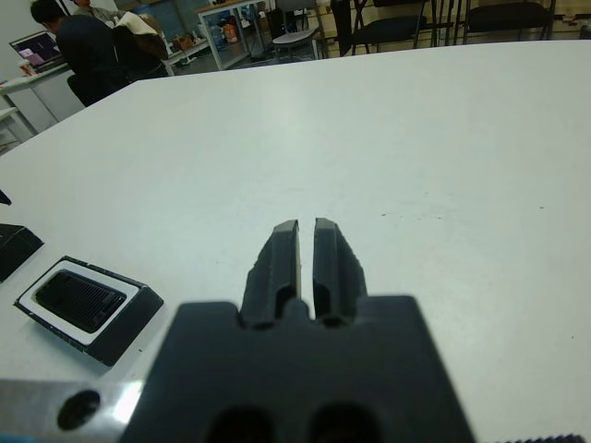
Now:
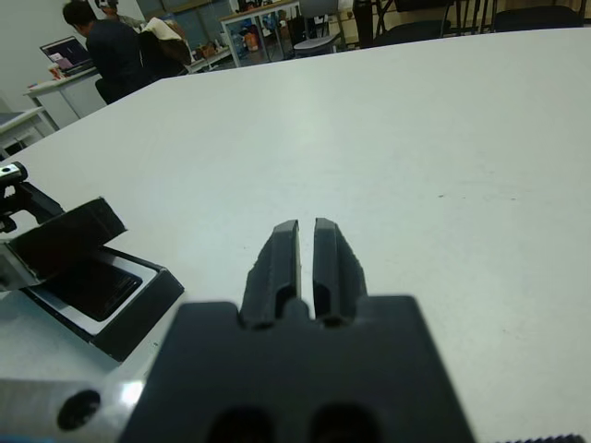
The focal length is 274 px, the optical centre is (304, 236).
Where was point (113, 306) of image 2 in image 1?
[101, 320]
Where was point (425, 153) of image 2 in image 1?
[375, 172]
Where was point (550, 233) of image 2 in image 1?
[464, 247]
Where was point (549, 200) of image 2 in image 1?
[468, 218]
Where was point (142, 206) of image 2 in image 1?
[123, 221]
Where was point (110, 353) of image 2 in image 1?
[101, 359]
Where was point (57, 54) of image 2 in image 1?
[28, 50]
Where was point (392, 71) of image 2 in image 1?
[357, 85]
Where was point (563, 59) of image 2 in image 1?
[508, 76]
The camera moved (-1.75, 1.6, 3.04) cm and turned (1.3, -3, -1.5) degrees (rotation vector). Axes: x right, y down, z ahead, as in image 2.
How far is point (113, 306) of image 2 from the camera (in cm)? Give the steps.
Match in image 1: (101, 320)
Lens distortion: small
Without the rotation = (101, 320) rotated by (-1.3, 3, 1.5) degrees = (119, 319)
Parallax in y = 319 - 306 = 13 px
Pixels from centre = 319 - 236 = 83 px
Depth = (focal length * move down - pixels from centre * move ahead) / parallax = (274 * 1.6 - 83 * 3.04) / 13 = (438.4 - 252.32) / 13 = 186.08 / 13 = 14.3 cm
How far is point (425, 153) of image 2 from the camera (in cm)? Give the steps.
Match in image 1: (375, 172)
Lens distortion: small
Without the rotation = (375, 172) rotated by (-1.3, 3, 1.5) degrees = (392, 180)
Parallax in x = 392 - 425 = -33 px
Pixels from centre = 392 - 304 = 88 px
Depth = (focal length * move right - pixels from centre * move ahead) / parallax = (274 * (-1.75) - 88 * 3.04) / (-33) = (-479.5 - 267.52) / (-33) = -747.02 / (-33) = 22.6 cm
